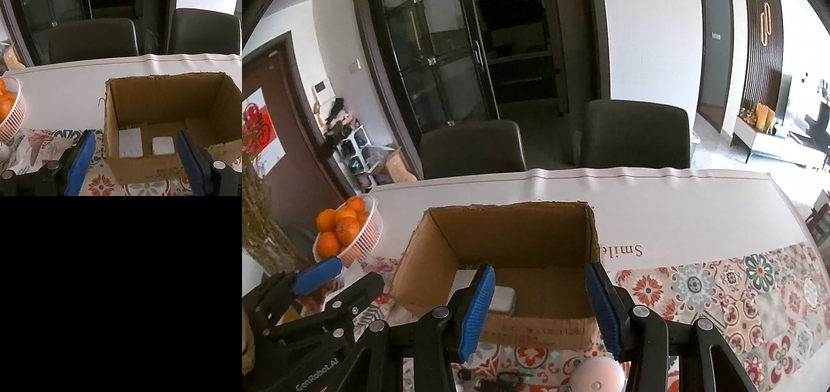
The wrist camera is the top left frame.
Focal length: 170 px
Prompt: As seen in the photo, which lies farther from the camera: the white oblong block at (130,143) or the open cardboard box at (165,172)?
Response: the white oblong block

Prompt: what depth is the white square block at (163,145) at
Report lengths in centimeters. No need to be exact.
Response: approximately 32 cm

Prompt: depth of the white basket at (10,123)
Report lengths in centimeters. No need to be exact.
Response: approximately 38 cm

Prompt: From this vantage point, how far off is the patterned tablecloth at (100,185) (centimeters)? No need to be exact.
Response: approximately 31 cm

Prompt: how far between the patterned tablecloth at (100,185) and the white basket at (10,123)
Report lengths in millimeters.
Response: approximately 285 mm

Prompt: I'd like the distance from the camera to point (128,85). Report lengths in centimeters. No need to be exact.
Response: approximately 29 cm

